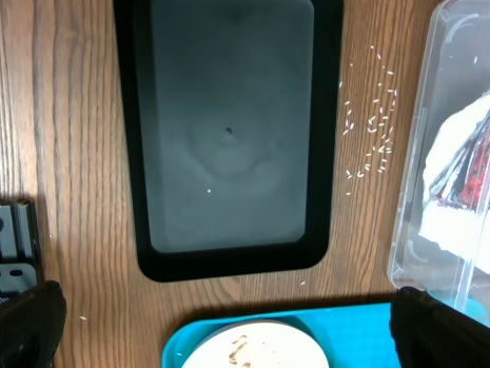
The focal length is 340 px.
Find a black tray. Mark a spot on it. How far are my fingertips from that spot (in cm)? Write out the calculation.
Where the fingertips would meet: pixel (226, 300), depth ~ 9.5 cm
Black tray: pixel (230, 52), depth ~ 31.6 cm
Ahead = object depth - fingertip depth = 31.6 - 9.5 = 22.1 cm
Right of the fingertips ~ 0.1 cm
Down from the fingertips ~ -15.1 cm
Total distance = sqrt(ahead**2 + right**2 + down**2) = sqrt(22.1**2 + 0.1**2 + (-15.1)**2) = 26.8 cm
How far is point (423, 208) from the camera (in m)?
0.372
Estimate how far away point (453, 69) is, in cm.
34.9
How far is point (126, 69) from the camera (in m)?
0.303
